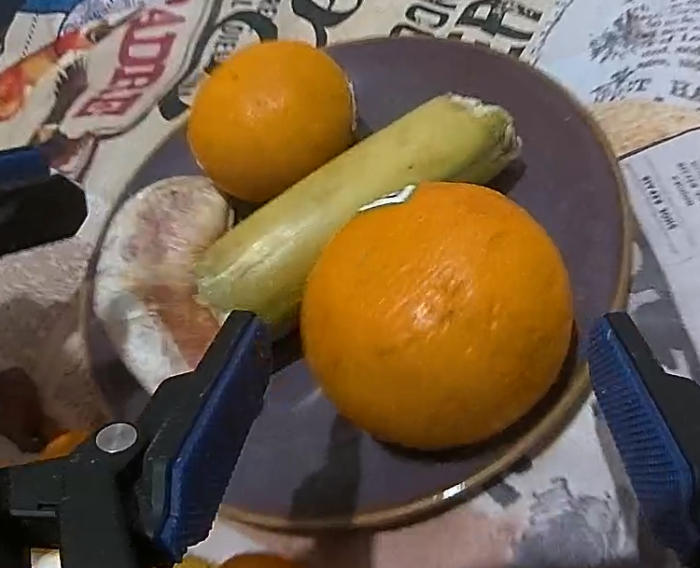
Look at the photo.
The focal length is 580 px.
### Is the point at 516,468 at less than 0.4 m from the camera? (yes/no)
yes

### Find the depth of the point at 680,229. In meters, please.
around 0.16 m

### is the point at 382,69 further away than 0.1 m from cam
(yes/no)
yes

